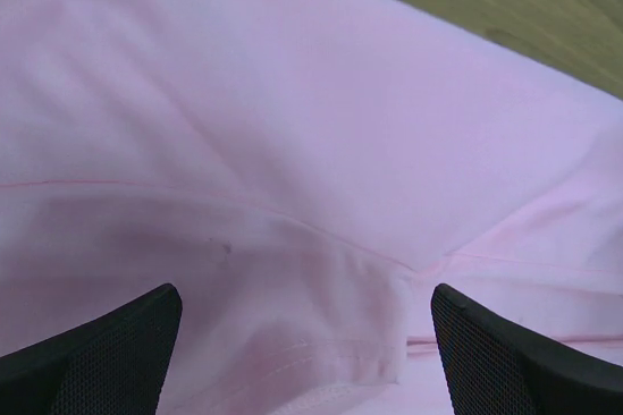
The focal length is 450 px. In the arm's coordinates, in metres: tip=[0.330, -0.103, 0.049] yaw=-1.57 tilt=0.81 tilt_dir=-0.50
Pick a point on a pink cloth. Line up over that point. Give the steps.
Pink cloth: pixel (259, 136)
Going straight down, the gripper lands at: (267, 271)
Gap right in the image: about -0.001 m
Gap up in the image: about 0.053 m
Image right, in the arm's axes = (cos(yaw), sin(yaw)) = (cos(-1.57), sin(-1.57)) = (0.001, -1.000)
Image up, in the arm's axes = (-sin(yaw), cos(yaw)) = (1.000, 0.001)
Move = gap right * image right + gap up * image up = -0.001 * (0.001, -1.000) + 0.053 * (1.000, 0.001) = (0.053, 0.001) m
Goal = tip + move = (0.330, -0.103) + (0.053, 0.001) = (0.383, -0.102) m
Distance to move = sqrt(0.053^2 + 0.001^2) = 0.053 m
Already lined up (within 0.02 m)? 0.053 >= 0.02, so no
